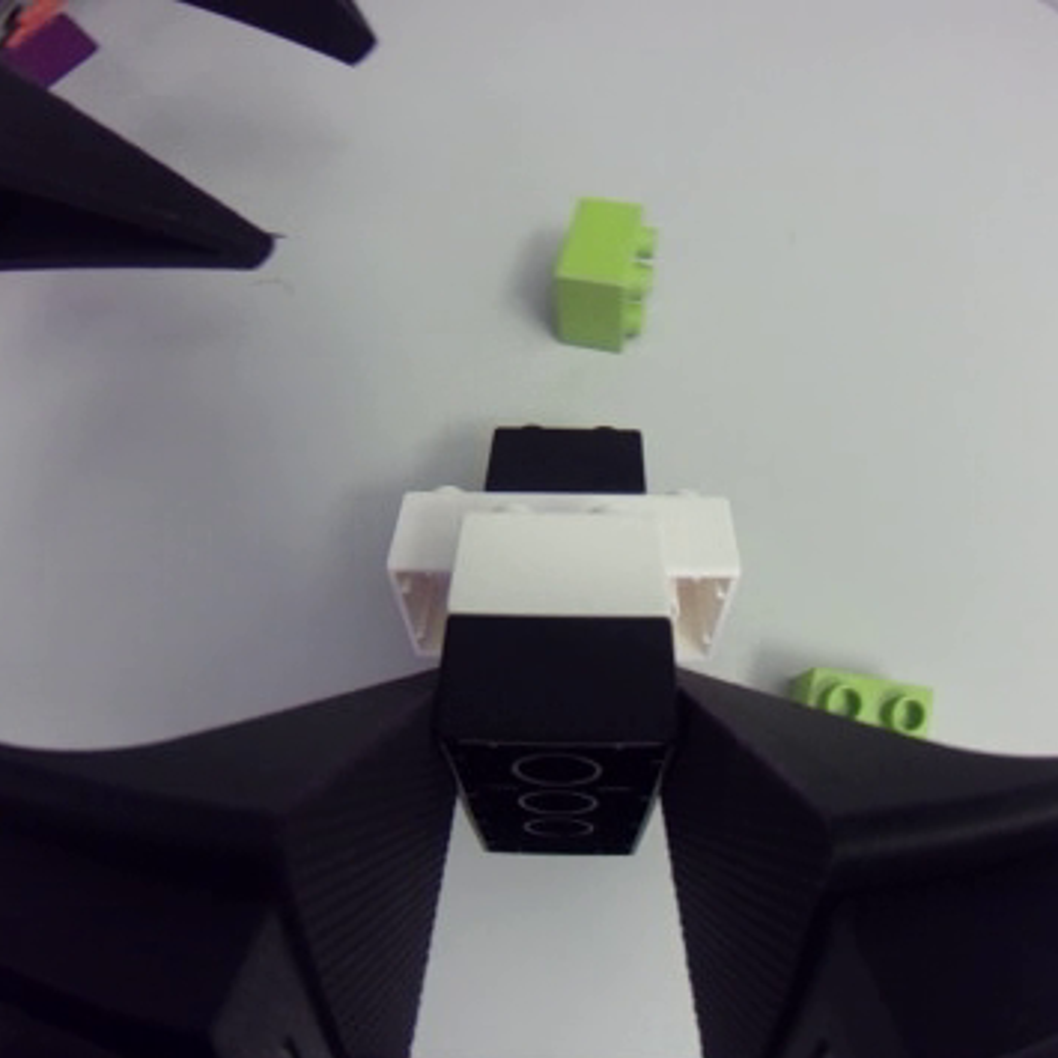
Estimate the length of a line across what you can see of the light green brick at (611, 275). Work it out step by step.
Actual size ≈ 2.5 cm
Opposite edges: (555, 266), (649, 282)
Size in the image = √((649 − 555)² + (282 − 266)²) = 95 px
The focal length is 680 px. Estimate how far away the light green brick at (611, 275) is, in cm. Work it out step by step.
Depth = focal length × actual size / size in the image = 680 × 2.5 / 95 = 17.9 cm
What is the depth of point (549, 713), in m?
0.088
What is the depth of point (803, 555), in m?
0.170
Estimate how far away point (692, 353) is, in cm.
19.4
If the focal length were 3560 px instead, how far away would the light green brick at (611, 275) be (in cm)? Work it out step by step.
Depth = focal length × actual size / size in the image = 3560 × 2.5 / 95 = 93.7 cm
